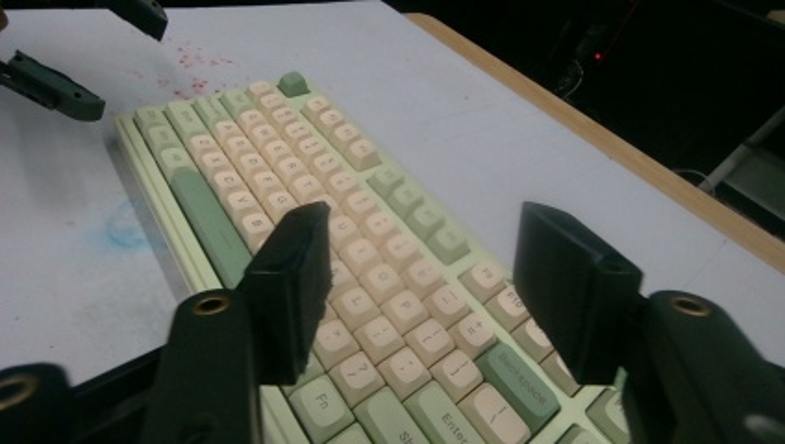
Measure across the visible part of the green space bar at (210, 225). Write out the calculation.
Real size ~ 1.6 cm
Edges: (197, 233), (226, 218)
Size in the image = sqrt((226 - 197)**2 + (233 - 218)**2) = 33 px
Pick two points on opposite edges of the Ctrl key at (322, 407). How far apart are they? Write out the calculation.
Real size ~ 1.7 cm
Edges: (300, 422), (339, 398)
Size in the image = sqrt((339 - 300)**2 + (422 - 398)**2) = 46 px
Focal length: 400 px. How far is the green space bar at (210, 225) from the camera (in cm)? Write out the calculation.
Distance from the camera = focal length * real size / size in the image = 400 * 1.6 / 33 = 19.4 cm
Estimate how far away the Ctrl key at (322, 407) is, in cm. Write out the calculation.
Distance from the camera = focal length * real size / size in the image = 400 * 1.7 / 46 = 14.8 cm
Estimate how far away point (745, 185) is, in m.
1.305
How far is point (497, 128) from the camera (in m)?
0.395
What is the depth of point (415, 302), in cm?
19.3
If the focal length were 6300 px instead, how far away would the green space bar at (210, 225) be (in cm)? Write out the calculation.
Distance from the camera = focal length * real size / size in the image = 6300 * 1.6 / 33 = 305.5 cm
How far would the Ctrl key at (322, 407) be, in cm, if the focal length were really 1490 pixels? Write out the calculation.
Distance from the camera = focal length * real size / size in the image = 1490 * 1.7 / 46 = 55.1 cm
